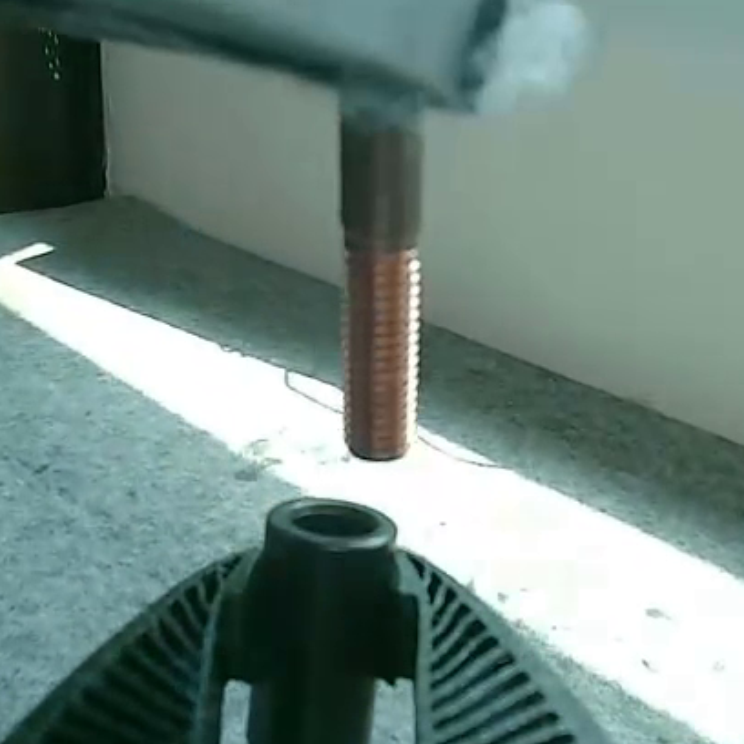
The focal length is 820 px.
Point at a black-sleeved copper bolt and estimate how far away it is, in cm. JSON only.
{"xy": [378, 148], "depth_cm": 9.4}
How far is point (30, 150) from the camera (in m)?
0.715
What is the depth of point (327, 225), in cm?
62.1
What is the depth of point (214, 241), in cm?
69.0
